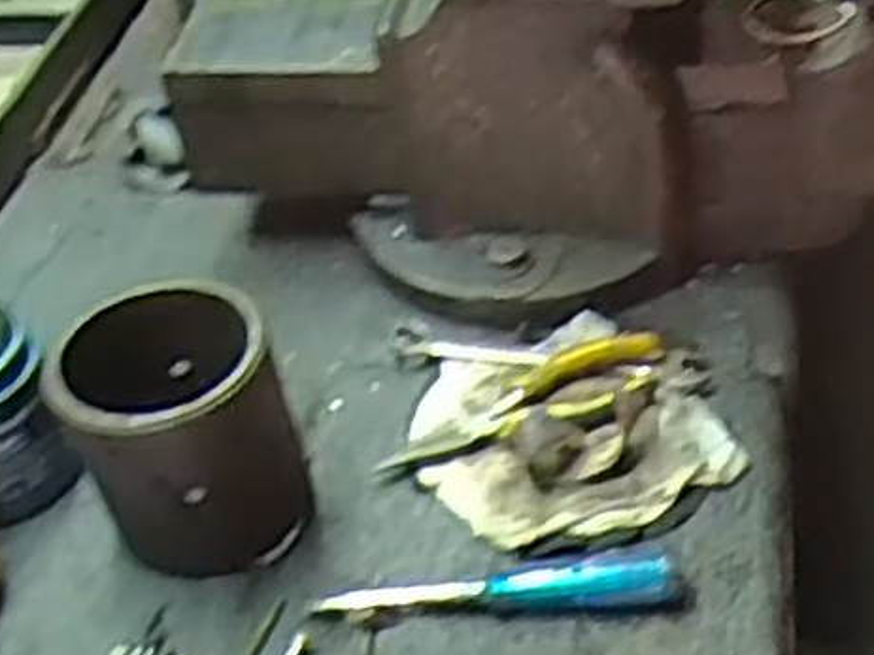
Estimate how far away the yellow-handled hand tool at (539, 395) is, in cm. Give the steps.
Edge pixels: (380, 467), (661, 343)
Physical size across the line of sight ≈ 18.3 cm
Apparent size = √((661 − 380)² + (467 − 343)²) = 307 px
Focal length ≈ 1280 px
Depth = focal length × physical size ÷ apparent size = 1280 × 18.3 ÷ 307 = 76.3 cm
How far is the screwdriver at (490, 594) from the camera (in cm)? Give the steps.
Edge pixels: (311, 608), (684, 576)
Physical size across the line of sight ≈ 20.0 cm
Apparent size = √((684 − 311)² + (608 − 576)²) = 374 px
Depth = focal length × physical size ÷ apparent size = 1280 × 20.0 ÷ 374 = 68.4 cm
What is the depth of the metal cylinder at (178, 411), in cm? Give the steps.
Edge pixels: (131, 291), (231, 576)
Physical size across the line of sight ≈ 16.5 cm
Apparent size = √((231 − 131)² + (576 − 291)²) = 302 px
Depth = focal length × physical size ÷ apparent size = 1280 × 16.5 ÷ 302 = 69.9 cm
